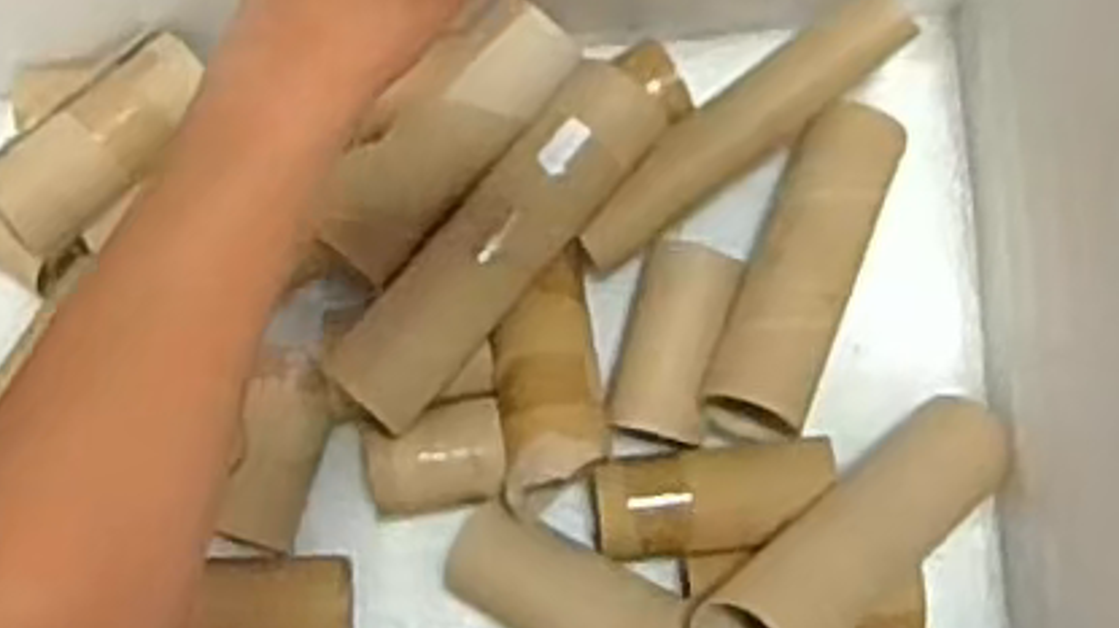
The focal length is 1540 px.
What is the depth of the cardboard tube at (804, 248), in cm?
119.7
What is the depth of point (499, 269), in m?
1.136
